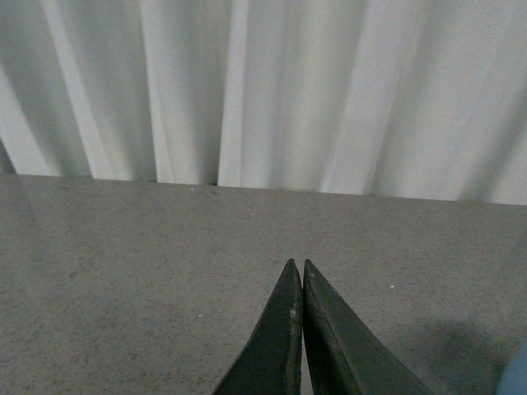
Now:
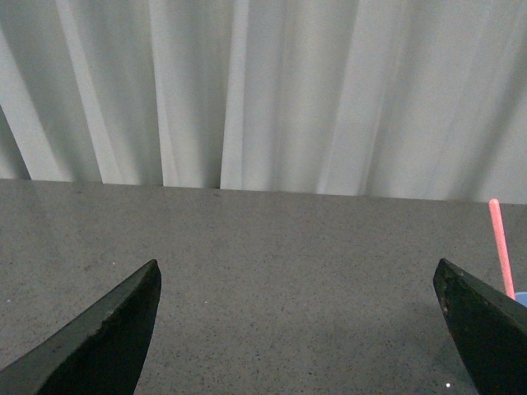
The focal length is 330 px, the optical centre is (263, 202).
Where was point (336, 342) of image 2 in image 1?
hidden
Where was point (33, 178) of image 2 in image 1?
[18, 172]
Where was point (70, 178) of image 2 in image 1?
[58, 173]
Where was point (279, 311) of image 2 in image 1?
hidden
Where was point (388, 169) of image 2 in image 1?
[396, 167]
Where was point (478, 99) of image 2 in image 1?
[498, 94]
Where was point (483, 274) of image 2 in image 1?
[499, 285]
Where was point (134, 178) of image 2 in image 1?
[126, 174]
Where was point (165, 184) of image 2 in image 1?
[159, 180]
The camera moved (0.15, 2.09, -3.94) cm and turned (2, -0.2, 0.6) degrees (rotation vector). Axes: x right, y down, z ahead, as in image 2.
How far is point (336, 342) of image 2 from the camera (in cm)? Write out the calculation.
Match in image 1: hidden, so can't triangulate
Depth ≈ 38.8 cm
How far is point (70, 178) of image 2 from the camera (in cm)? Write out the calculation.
Match in image 1: (58, 173)
Lens distortion: small
With the camera's turn undone = (58, 173) rotated by (-2, 0.2, -0.6) degrees = (60, 187)
Parallax in x = 60 - 70 = -10 px
Pixels from centre = 60 - 263 = -203 px
Depth = (focal length · move right - pixels from centre · move ahead) / parallax = (330 · 0.15 - (-203) · (-3.94)) / (-10) = (49.5 - 799.82) / (-10) = -750.32 / (-10) = 75.0 cm
